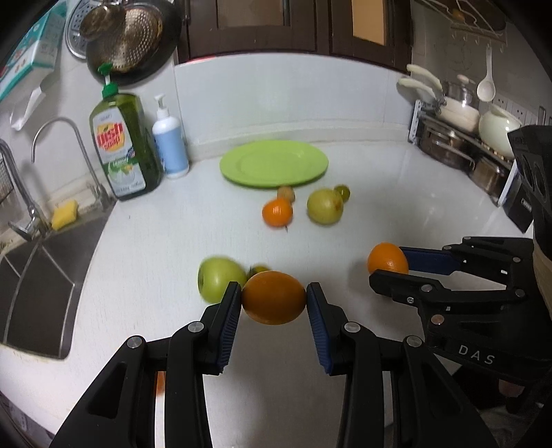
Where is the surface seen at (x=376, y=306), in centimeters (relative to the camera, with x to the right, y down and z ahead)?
(10.8, 7.6, 19.4)

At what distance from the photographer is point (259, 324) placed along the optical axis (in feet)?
0.624

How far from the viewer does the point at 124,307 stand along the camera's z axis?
0.198 metres

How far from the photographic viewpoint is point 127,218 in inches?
12.84

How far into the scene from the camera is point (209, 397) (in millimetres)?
136

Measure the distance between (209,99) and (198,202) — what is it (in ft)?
0.850

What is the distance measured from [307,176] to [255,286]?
0.288m

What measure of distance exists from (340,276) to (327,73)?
49.8cm

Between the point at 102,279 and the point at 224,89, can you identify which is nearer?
the point at 102,279

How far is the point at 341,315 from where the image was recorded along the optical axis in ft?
0.288

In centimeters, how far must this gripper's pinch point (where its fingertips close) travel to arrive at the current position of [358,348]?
7.3

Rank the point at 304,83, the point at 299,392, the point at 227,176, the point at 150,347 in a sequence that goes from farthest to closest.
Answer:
the point at 304,83, the point at 227,176, the point at 299,392, the point at 150,347

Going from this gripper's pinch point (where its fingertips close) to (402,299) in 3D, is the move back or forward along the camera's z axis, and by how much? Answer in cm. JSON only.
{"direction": "back", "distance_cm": 2.2}

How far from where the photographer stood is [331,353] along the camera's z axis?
0.069 m

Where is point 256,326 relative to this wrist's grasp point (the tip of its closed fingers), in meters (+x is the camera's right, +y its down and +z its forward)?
(-0.016, 0.053, 0.058)

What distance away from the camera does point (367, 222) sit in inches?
11.48

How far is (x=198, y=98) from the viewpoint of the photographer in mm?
386

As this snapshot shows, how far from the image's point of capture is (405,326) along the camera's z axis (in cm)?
17.2

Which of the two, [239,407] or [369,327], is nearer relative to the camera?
[239,407]

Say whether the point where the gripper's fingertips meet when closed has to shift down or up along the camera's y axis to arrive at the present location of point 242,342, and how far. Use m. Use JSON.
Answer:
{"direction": "down", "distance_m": 0.065}

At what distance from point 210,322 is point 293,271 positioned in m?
0.159

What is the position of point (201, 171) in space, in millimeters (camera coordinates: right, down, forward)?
(-158, -139, 434)

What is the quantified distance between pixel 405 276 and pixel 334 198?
162 millimetres

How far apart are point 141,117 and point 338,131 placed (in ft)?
1.616

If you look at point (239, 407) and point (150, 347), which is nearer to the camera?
point (150, 347)

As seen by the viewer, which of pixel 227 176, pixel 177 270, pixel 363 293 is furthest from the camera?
pixel 227 176

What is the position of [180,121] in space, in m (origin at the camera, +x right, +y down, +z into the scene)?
(-0.217, -0.264, 0.412)
